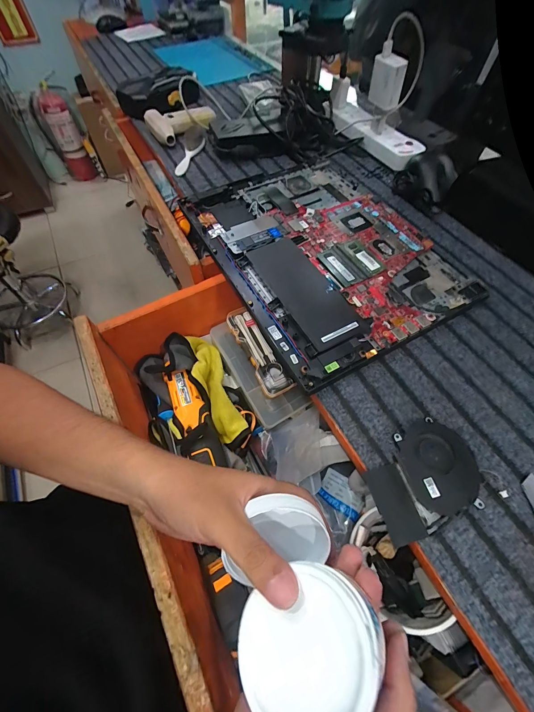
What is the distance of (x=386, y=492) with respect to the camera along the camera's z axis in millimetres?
283

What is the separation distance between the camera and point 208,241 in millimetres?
454

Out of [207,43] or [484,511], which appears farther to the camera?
[207,43]

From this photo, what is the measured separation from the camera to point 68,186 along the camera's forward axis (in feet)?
6.78

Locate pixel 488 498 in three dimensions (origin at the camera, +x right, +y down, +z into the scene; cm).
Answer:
(20.7, 13.3, 27.8)

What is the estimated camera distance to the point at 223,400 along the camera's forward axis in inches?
17.12

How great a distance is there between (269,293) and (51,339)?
4.330ft

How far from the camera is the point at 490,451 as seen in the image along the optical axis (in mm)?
302

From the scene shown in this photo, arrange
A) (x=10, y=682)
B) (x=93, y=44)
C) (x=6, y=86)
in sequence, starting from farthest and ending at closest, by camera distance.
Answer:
(x=6, y=86)
(x=93, y=44)
(x=10, y=682)

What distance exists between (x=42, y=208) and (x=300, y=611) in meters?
2.34

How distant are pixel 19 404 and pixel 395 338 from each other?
383mm

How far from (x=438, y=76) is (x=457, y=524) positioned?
747 millimetres

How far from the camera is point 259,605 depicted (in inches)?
7.08

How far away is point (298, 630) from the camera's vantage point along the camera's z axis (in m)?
0.17

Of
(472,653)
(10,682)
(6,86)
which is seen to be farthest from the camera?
(6,86)

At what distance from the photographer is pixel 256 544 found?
183mm

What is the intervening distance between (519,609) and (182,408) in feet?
1.31

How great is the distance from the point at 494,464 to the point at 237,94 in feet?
3.05

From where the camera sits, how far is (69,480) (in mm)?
248

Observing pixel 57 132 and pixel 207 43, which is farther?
pixel 57 132

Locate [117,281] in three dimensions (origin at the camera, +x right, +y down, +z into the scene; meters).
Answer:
(-0.906, -0.452, 1.799)

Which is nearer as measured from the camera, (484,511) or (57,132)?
(484,511)

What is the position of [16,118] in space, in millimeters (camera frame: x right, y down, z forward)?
(-1426, -1352, 1695)
